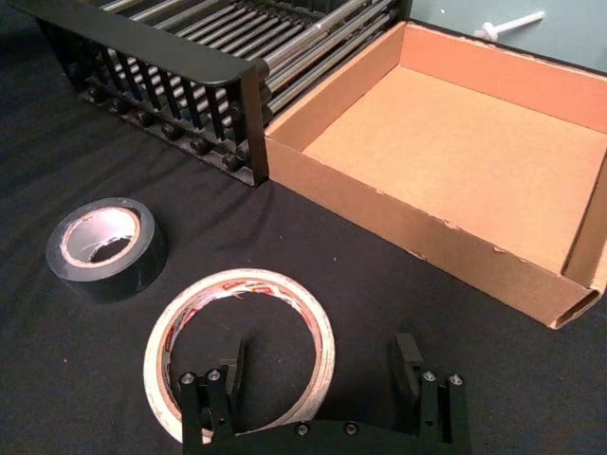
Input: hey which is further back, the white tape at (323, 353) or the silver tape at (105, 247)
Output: My answer is the silver tape.
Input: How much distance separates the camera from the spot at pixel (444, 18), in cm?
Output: 42 cm or so.
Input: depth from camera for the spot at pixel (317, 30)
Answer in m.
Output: It's about 0.25 m away.
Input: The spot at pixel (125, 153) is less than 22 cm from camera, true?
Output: No
